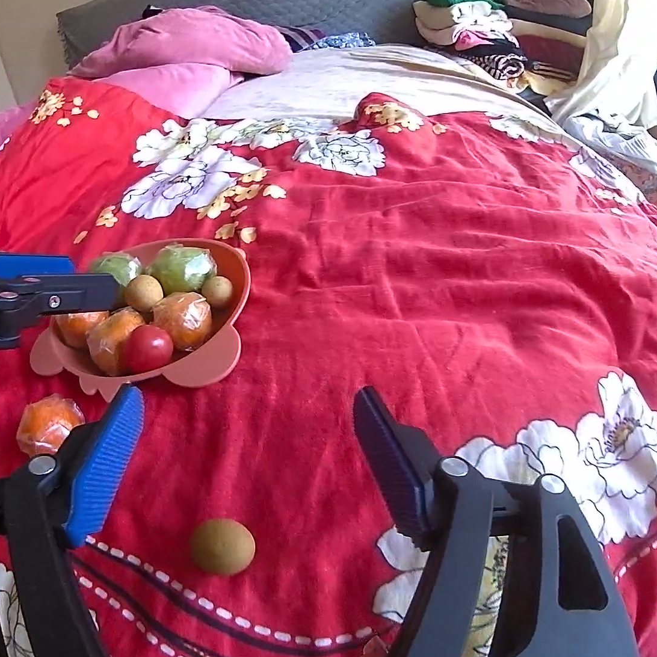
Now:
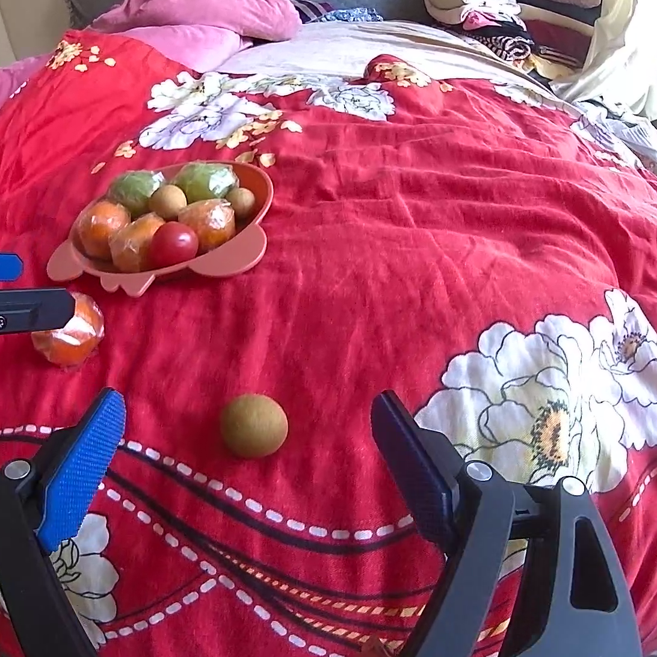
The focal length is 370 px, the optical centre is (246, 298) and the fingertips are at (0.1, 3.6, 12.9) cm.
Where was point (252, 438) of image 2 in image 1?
[220, 560]
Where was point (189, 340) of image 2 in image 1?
[165, 452]
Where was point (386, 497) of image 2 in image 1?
[345, 611]
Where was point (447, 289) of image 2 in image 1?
[425, 403]
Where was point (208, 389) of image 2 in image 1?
[181, 506]
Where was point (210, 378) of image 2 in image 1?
[184, 494]
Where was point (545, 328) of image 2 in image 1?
[527, 438]
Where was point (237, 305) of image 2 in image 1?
[211, 419]
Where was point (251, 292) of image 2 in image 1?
[224, 405]
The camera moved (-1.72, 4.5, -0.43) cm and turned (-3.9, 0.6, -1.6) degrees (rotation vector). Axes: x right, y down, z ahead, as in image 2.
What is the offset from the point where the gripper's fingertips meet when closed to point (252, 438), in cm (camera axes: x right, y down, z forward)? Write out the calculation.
Same point in image 1: (220, 560)
Lens distortion: too large to triangulate
Depth ≈ 13.3 cm
Right of the camera ≈ 0.2 cm
Down from the camera ≈ 5.3 cm
From the fingertips = (right, down, depth) - fingertips = (0.2, 5.3, 13.3) - (0.1, 3.6, 12.9) = (0.1, 1.7, 0.4) cm
Between the fingers? maybe
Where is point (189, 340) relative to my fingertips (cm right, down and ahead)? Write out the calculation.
Same point in image 1: (165, 452)
Lens distortion: too large to triangulate
Depth ≈ 18.5 cm
Right of the camera = (x - centre x) * depth / focal length = (189 - 246) * 18.5 / 370 = -2.9 cm
Down from the camera = (y - centre y) * depth / focal length = (340 - 298) * 18.5 / 370 = 2.1 cm
From the fingertips = (right, down, depth) - fingertips = (-2.9, 2.1, 18.5) - (0.1, 3.6, 12.9) = (-3.0, -1.5, 5.6) cm
Between the fingers? no
